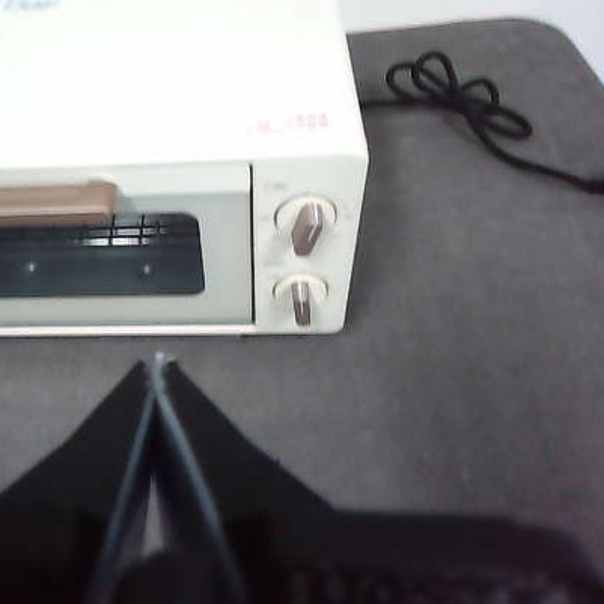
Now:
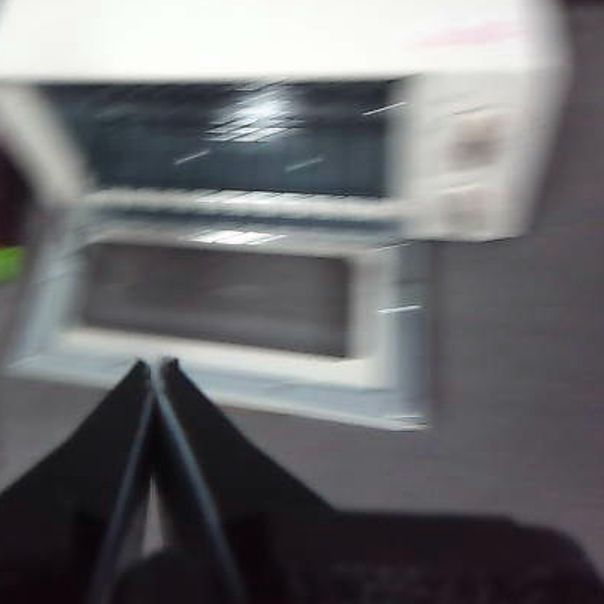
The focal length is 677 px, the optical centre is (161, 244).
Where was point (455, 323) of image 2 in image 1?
[304, 417]
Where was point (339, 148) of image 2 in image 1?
[169, 241]
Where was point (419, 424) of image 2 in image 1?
hidden
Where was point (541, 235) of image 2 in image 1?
[374, 322]
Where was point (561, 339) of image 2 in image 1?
[405, 424]
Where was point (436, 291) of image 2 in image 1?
[282, 386]
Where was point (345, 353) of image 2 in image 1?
hidden
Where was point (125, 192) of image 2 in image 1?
out of view
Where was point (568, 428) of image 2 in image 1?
hidden
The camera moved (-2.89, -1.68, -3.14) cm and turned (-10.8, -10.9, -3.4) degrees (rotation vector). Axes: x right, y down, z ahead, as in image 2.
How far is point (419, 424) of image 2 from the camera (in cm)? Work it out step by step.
Same point in image 1: hidden, so can't triangulate
Depth by eye ≈ 47.6 cm
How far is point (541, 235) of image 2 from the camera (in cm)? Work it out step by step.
Same point in image 1: (374, 322)
Lens distortion: small
Without the rotation = (374, 322) rotated by (10.8, 10.9, 3.4) degrees = (523, 212)
Shift in y = 212 - 235 = -23 px
Pixels from centre = 212 - 244 = -32 px
Depth = (focal length × move down - pixels from centre × move ahead) / shift = (677 × (-1.68) - (-32) × (-3.14)) / (-23) = (-1137.36 - 100.48) / (-23) = -1237.84 / (-23) = 53.8 cm
